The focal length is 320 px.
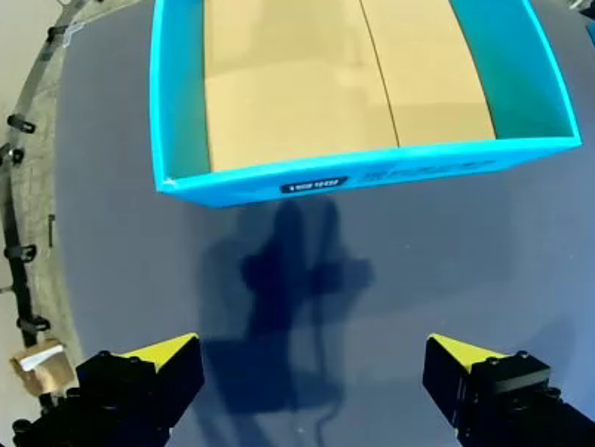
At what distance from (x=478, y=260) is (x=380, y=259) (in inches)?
5.15

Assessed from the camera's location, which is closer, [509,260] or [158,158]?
[158,158]

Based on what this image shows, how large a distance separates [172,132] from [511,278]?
41.9 cm

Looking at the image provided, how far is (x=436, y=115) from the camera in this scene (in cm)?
33.9

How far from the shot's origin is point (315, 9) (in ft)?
1.11

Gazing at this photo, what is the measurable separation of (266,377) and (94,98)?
1.389 ft

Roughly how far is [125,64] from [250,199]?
27.0 cm

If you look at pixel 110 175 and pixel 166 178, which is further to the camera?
pixel 110 175

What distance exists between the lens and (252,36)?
336mm

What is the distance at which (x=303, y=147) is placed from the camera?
1.103 feet

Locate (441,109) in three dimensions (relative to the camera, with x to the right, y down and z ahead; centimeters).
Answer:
(17.6, -14.1, 33.9)

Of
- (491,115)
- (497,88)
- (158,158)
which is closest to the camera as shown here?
(158,158)

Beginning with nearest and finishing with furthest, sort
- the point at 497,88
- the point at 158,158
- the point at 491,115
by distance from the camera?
the point at 158,158 → the point at 497,88 → the point at 491,115

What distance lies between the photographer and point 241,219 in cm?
33.7

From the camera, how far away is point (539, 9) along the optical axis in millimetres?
355

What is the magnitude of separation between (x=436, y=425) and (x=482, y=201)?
30.9 centimetres

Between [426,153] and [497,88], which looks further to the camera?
[497,88]

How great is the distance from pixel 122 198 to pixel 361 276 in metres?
0.29

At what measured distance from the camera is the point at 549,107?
22.7cm

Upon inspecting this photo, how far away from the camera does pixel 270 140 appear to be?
1.100 feet

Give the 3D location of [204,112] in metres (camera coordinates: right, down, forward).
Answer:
(-0.105, -0.123, 0.324)

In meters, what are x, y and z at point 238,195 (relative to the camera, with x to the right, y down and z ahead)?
(-0.051, -0.024, 0.264)

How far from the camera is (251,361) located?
13.16 inches
